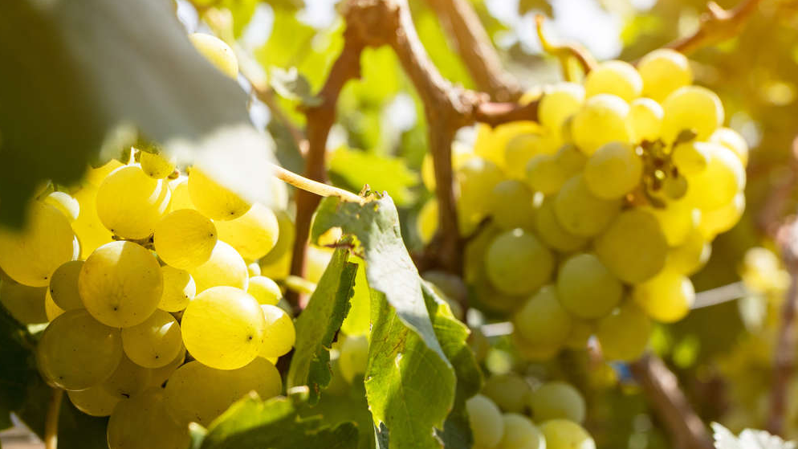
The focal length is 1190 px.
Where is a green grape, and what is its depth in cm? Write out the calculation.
Position in the image: (217, 389)
Edge pixels: (165, 402), (280, 375)
Apparent size = √((280 − 165)² + (402 − 375)²) = 118 px
Actual size ≈ 2.9 cm
Distance from the camera = focal length × actual size / apparent size = 1190 × 2.9 / 118 = 29.2 cm
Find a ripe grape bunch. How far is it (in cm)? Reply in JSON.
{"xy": [149, 300], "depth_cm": 28.0}
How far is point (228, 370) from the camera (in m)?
0.290
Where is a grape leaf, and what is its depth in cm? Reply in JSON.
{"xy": [396, 341], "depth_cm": 28.6}
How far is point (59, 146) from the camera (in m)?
0.210
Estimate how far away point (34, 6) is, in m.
0.213
